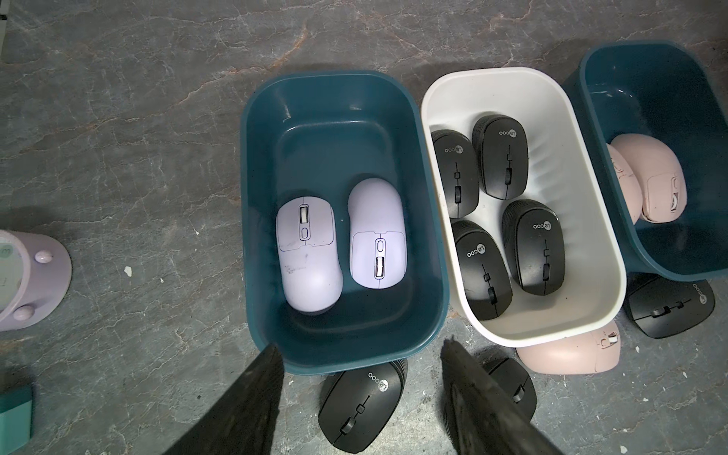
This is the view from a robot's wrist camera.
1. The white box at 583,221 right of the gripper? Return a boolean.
True
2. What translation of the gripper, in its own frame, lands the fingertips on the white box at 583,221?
Right: 22.4 centimetres, down: 3.2 centimetres and forward: 16.7 centimetres
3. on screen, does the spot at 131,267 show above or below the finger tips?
Above
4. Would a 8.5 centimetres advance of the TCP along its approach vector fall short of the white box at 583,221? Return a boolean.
True
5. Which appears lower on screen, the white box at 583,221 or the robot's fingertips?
The robot's fingertips
